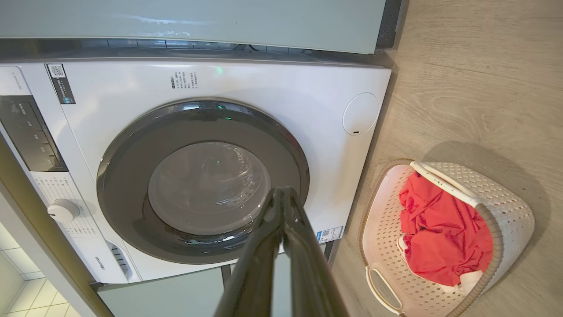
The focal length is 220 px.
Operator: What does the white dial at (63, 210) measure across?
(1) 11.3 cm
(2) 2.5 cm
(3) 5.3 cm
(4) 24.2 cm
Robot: (3)
